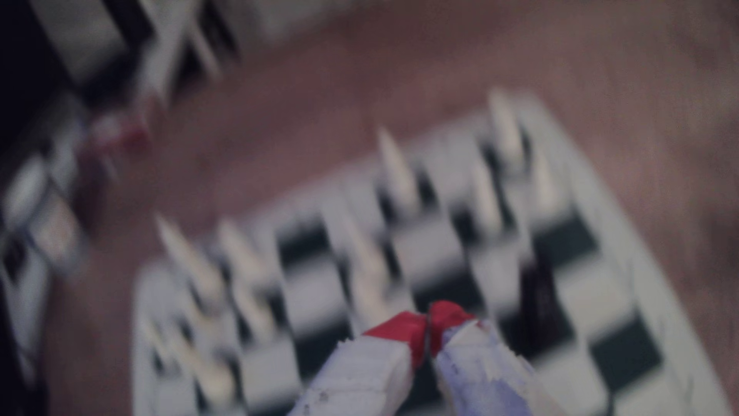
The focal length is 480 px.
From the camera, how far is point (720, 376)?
17 cm.

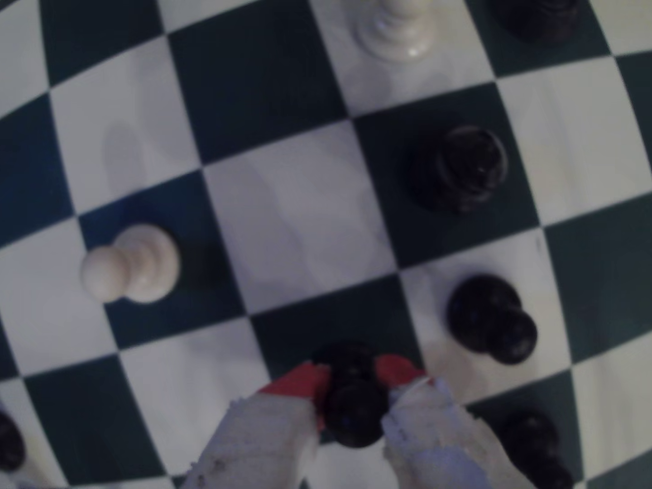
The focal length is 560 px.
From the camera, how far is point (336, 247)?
13 cm.

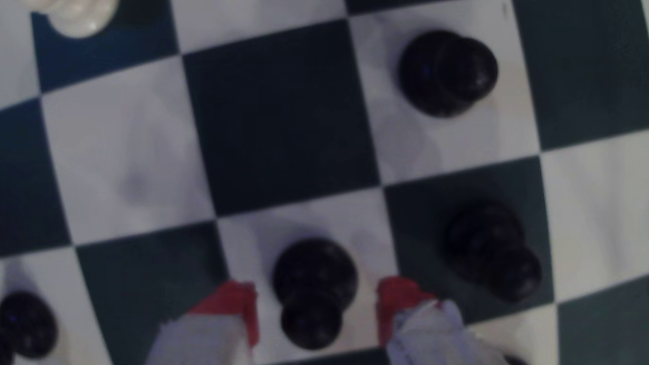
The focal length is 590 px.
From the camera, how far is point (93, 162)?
13 cm.

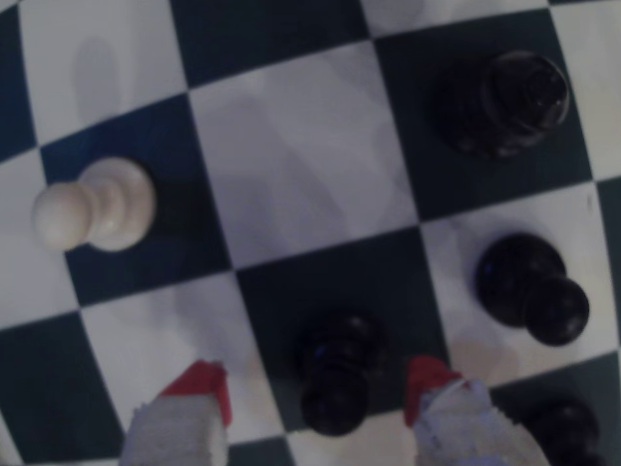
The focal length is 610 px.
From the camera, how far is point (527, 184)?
11 cm.

